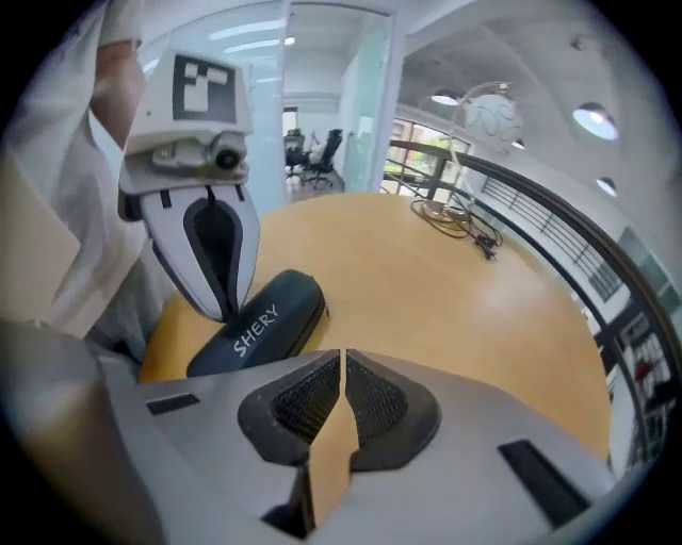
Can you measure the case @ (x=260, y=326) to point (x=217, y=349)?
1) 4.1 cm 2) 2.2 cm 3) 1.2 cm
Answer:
1)
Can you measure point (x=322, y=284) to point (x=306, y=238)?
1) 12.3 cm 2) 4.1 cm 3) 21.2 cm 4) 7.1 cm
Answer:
1)
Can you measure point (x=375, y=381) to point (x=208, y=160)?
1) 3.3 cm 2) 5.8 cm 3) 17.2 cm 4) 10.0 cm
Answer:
3)
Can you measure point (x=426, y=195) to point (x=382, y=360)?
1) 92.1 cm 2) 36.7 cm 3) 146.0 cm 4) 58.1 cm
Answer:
3)
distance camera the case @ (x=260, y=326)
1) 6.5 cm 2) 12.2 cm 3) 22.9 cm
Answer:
2)
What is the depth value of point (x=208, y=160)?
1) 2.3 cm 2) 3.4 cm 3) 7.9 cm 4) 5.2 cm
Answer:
3)
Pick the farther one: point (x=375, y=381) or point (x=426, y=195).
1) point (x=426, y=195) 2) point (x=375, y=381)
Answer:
1)
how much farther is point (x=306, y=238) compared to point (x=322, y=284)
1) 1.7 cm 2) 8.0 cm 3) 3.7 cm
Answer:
2)
